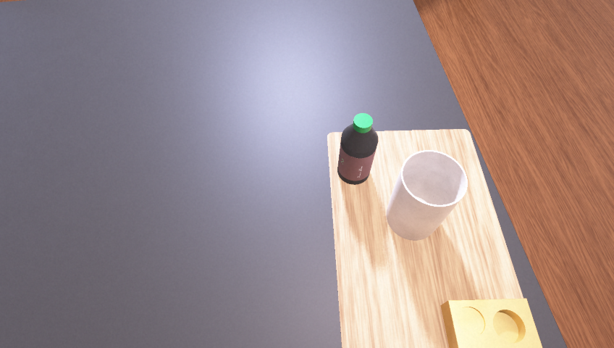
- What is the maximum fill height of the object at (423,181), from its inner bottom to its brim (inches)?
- 5.4in
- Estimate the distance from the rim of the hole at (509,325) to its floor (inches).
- 0.8in
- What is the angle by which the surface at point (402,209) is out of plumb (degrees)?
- 1°
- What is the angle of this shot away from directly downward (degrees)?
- 31°
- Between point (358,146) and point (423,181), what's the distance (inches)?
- 5.4in
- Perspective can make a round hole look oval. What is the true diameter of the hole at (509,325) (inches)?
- 1.8in
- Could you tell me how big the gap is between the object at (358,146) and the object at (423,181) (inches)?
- 2.3in
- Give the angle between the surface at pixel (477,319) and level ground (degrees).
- 1°
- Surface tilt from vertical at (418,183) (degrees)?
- 2°
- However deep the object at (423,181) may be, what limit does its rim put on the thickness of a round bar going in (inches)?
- 3.6in
